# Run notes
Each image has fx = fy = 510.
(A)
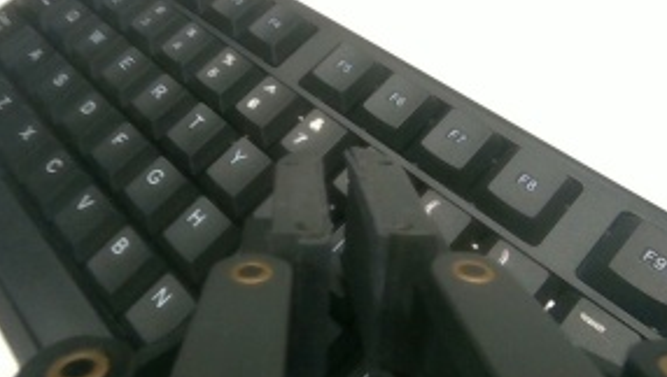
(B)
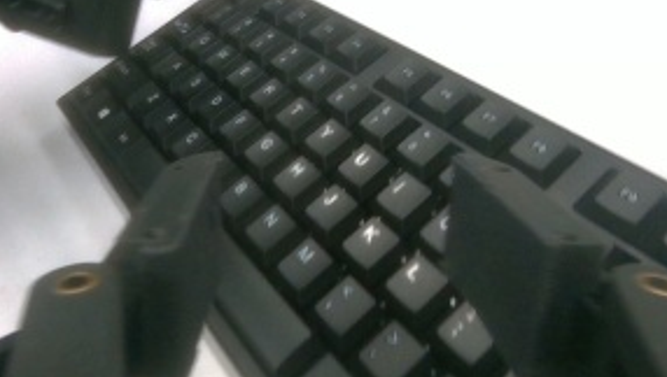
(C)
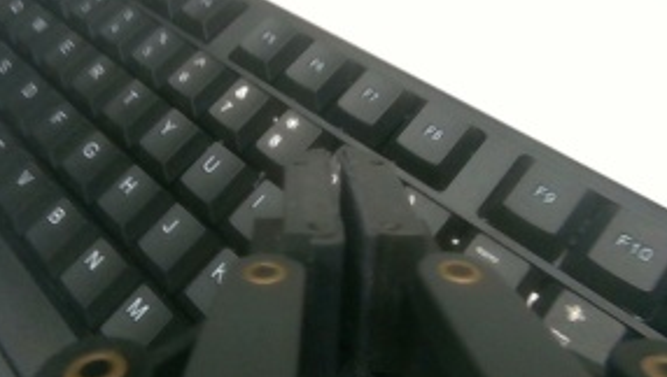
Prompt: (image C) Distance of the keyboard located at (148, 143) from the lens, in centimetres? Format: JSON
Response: {"answer_cm": 13.5}

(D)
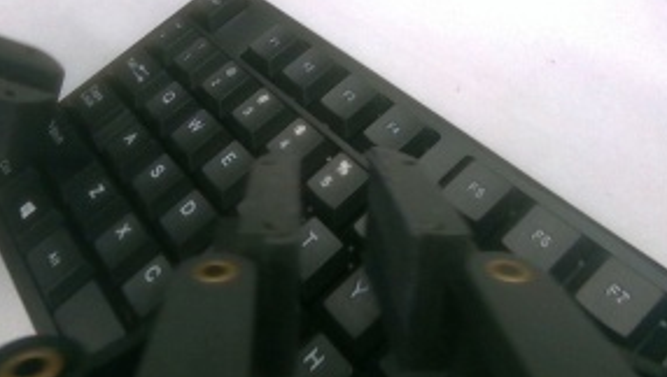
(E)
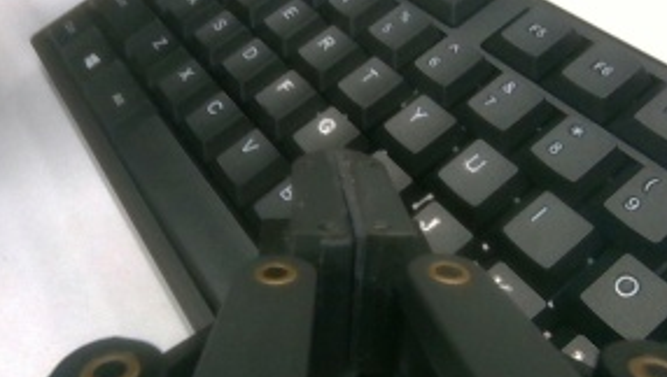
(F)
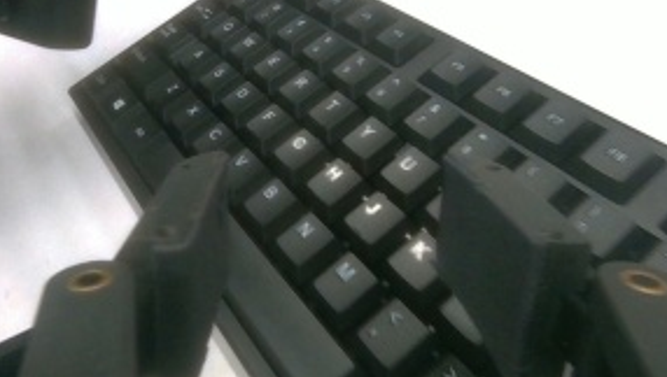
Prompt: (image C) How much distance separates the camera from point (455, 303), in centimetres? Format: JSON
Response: {"answer_cm": 6.4}

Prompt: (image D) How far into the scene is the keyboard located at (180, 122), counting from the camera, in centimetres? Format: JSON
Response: {"answer_cm": 16.3}

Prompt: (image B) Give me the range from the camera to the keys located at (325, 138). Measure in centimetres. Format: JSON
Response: {"answer_cm": 18.6}

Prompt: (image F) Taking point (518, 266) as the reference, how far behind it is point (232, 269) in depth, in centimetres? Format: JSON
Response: {"answer_cm": 7.7}

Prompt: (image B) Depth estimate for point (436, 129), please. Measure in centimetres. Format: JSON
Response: {"answer_cm": 18.1}

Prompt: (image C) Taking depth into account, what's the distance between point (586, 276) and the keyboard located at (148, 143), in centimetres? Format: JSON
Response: {"answer_cm": 11.0}

